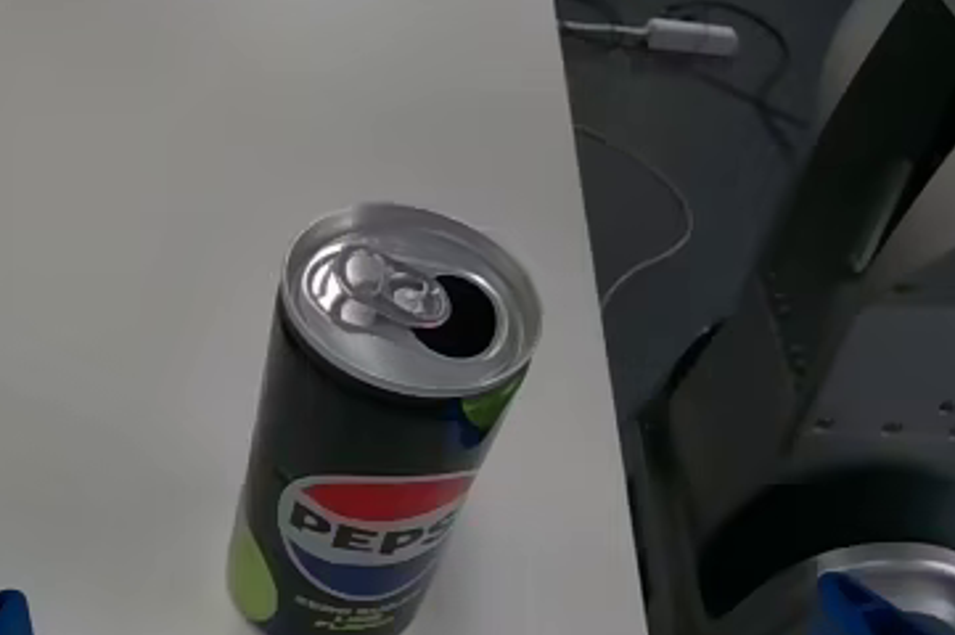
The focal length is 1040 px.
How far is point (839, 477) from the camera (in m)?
0.462
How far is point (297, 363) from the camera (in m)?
0.195
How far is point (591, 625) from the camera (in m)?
0.281
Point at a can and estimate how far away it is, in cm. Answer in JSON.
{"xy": [384, 371], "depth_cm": 18.8}
